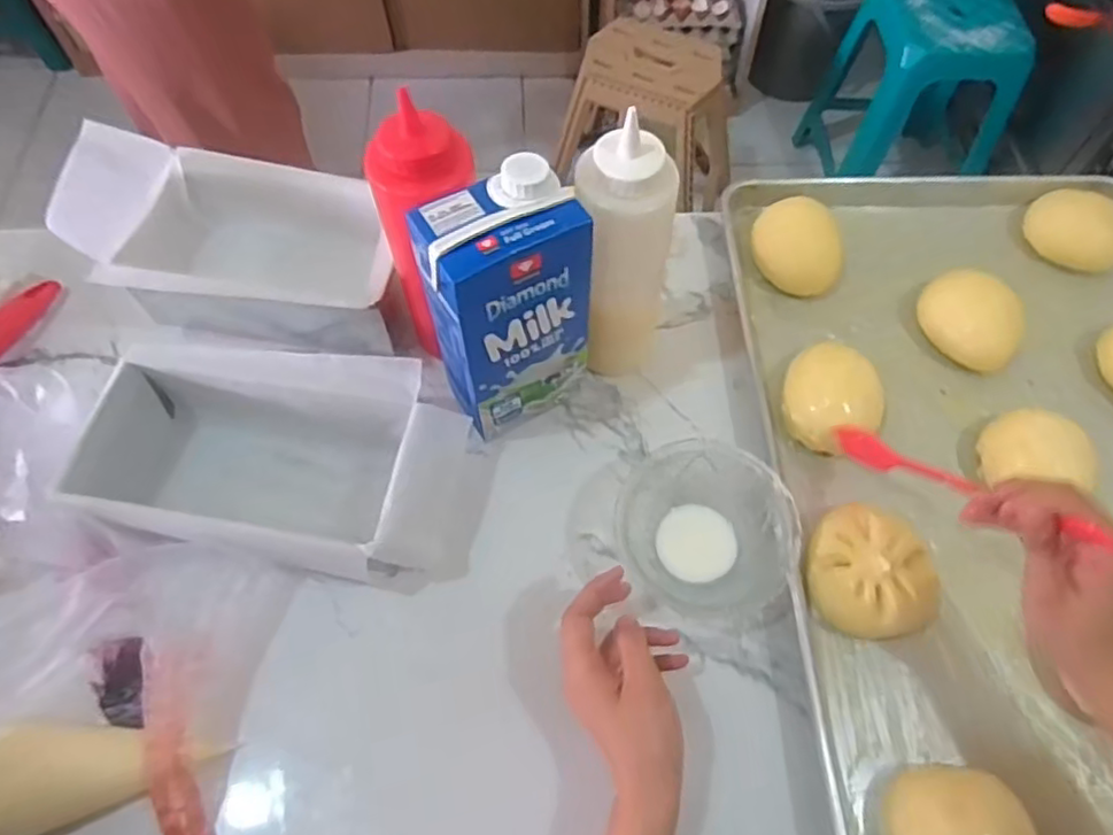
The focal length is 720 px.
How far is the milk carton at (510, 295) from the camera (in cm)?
47.7
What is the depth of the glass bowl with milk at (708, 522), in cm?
49.9
